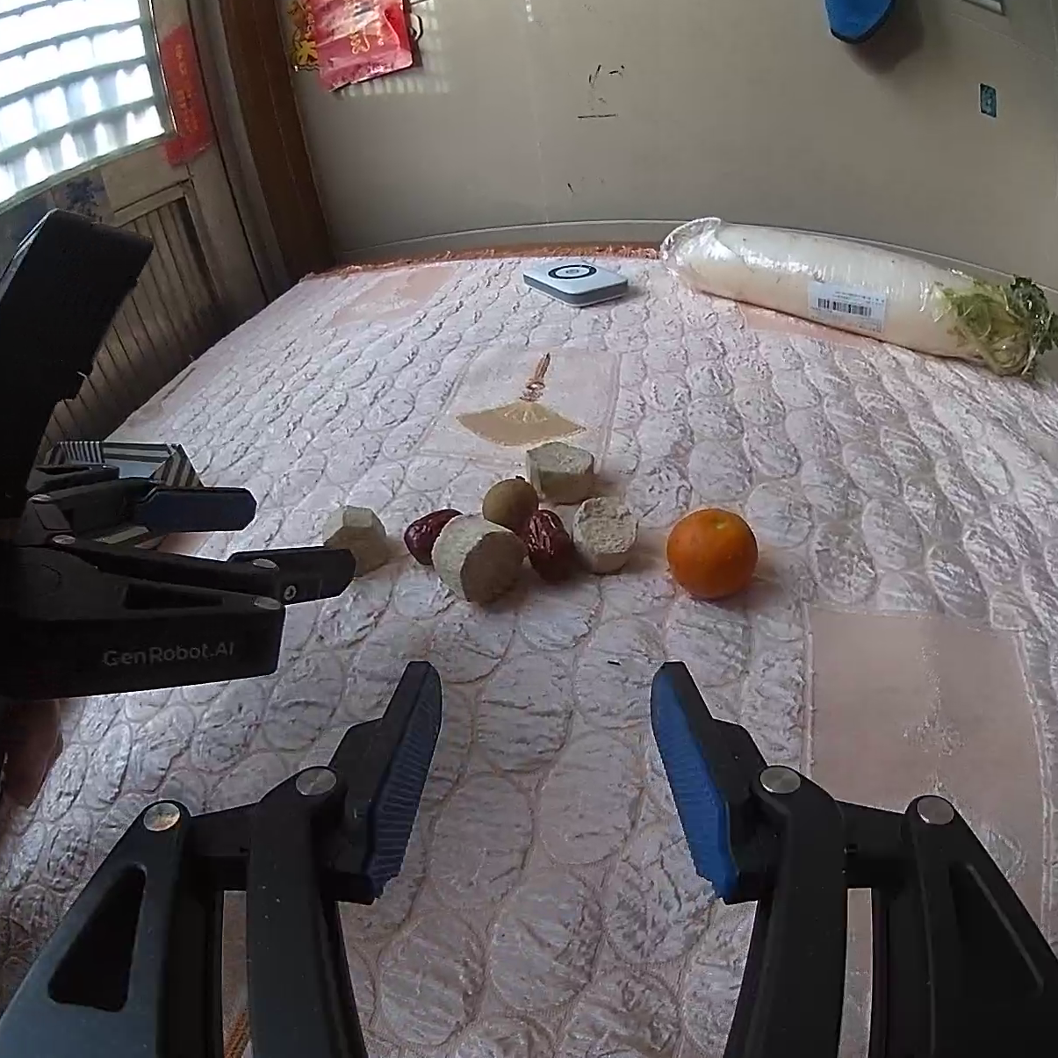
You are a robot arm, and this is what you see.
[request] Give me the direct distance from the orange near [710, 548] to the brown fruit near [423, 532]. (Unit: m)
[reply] That's roughly 0.114m.
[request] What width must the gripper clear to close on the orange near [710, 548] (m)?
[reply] Something like 0.033m.
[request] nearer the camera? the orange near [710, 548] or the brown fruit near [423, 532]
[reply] The orange is nearer.
